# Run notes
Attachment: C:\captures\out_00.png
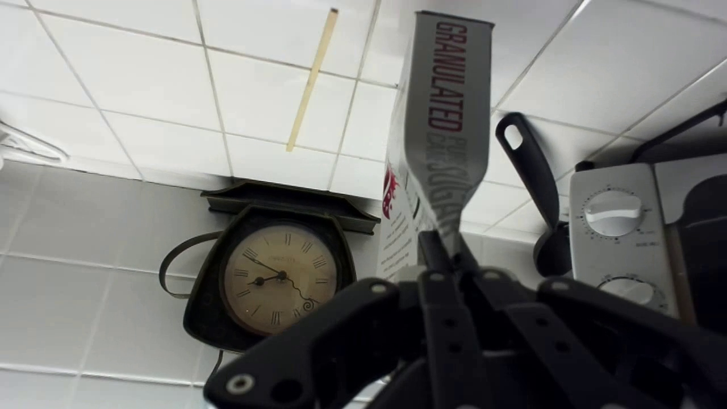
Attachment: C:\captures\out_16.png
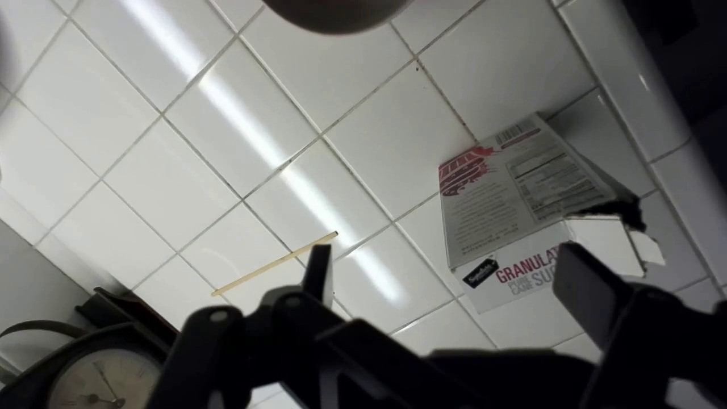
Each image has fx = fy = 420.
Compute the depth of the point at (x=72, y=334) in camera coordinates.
The scene depth at the point at (x=72, y=334) is 18.2 inches.
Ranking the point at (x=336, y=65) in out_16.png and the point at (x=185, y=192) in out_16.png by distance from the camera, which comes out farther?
Between the point at (x=336, y=65) in out_16.png and the point at (x=185, y=192) in out_16.png, the object deeper in the scene is the point at (x=185, y=192) in out_16.png.
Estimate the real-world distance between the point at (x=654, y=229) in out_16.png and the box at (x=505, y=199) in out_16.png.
The distance from the point at (x=654, y=229) in out_16.png to the box at (x=505, y=199) in out_16.png is 8.0 inches.
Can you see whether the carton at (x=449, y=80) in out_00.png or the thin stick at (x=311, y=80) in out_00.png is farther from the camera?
Of the carton at (x=449, y=80) in out_00.png and the thin stick at (x=311, y=80) in out_00.png, the one sitting further away is the thin stick.
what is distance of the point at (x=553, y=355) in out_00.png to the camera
The distance from the camera to the point at (x=553, y=355) in out_00.png is 3.4 inches.
